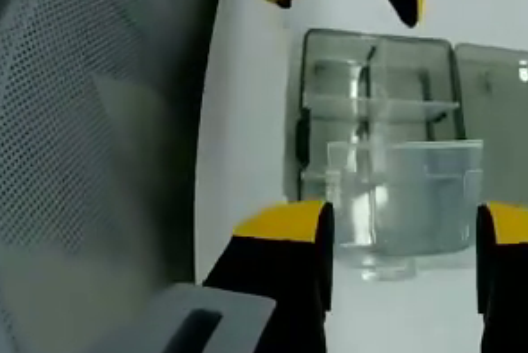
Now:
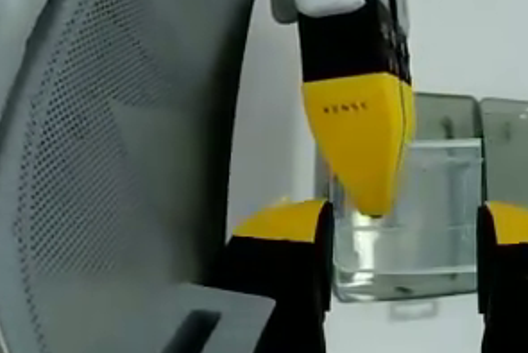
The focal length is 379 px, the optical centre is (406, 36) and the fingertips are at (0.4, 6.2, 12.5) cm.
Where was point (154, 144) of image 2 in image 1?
[124, 103]
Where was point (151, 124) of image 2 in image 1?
[121, 82]
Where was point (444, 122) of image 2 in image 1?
[420, 73]
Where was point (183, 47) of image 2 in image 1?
[156, 11]
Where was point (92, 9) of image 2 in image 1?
out of view
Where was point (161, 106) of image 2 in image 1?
[133, 70]
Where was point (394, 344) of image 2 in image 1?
[385, 319]
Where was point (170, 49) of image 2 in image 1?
[143, 11]
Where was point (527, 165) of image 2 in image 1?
[509, 116]
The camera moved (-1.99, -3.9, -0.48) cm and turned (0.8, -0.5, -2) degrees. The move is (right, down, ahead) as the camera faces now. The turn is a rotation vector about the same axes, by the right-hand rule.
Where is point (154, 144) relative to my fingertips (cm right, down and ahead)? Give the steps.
Match in image 1: (124, 103)
Lens distortion: too large to triangulate
Depth by eye ≈ 22.1 cm
Right of the camera ≈ -18.1 cm
Down from the camera ≈ 7.8 cm
From the fingertips = (right, down, depth) - fingertips = (-18.1, 7.8, 22.1) - (0.4, 6.2, 12.5) = (-18.5, 1.6, 9.6) cm
Between the fingers? no
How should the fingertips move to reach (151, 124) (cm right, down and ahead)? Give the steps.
Match in image 1: (121, 82)
Lens distortion: too large to triangulate
Depth by eye ≈ 22.1 cm
Right of the camera ≈ -18.2 cm
Down from the camera ≈ 6.3 cm
From the fingertips = (right, down, depth) - fingertips = (-18.2, 6.3, 22.1) - (0.4, 6.2, 12.5) = (-18.6, 0.1, 9.6) cm
Between the fingers? no
